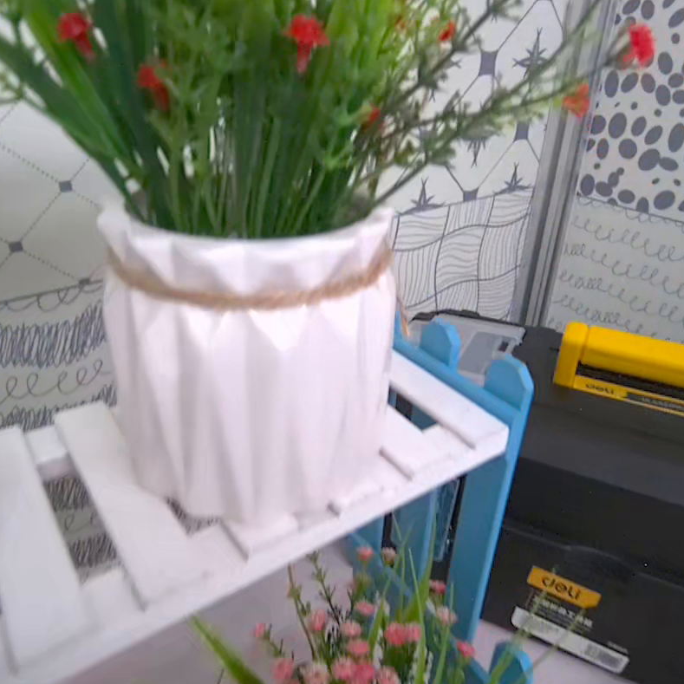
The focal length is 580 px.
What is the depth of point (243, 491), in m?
0.166
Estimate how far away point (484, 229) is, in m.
0.609
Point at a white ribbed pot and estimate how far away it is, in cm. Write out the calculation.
Position in the image: (251, 391)
Endpoints: (245, 519), (247, 240)
Apparent span = √((247 - 245)² + (519 - 240)²) = 279 px
Real span ≈ 7.6 cm
Distance from the camera = focal length × real span / apparent span = 580 × 7.6 / 279 = 15.8 cm
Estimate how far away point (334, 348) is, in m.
0.153
